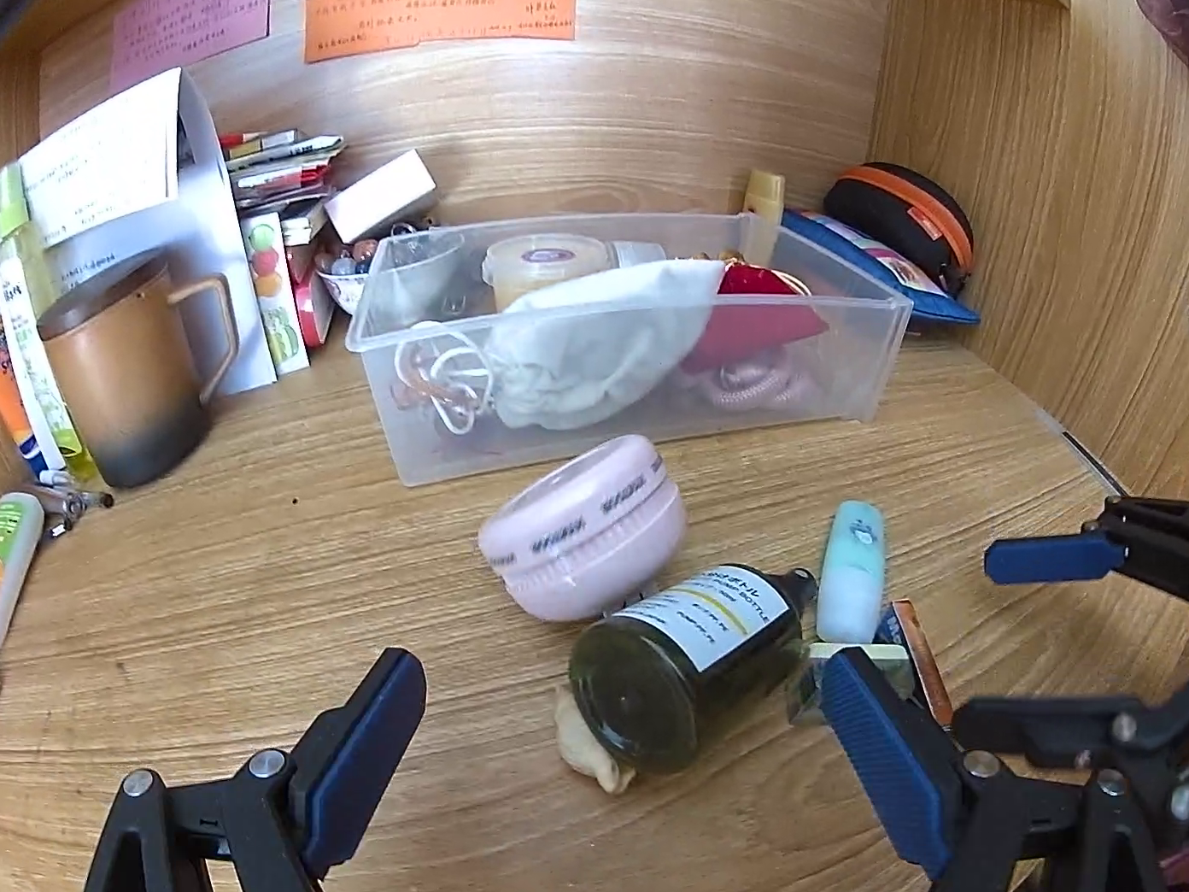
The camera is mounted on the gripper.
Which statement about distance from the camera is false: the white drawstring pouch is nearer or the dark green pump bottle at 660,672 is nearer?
the white drawstring pouch is nearer
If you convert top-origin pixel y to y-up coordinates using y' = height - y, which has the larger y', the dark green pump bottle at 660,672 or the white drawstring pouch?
the white drawstring pouch
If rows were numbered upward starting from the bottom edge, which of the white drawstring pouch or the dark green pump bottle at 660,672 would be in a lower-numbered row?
the dark green pump bottle
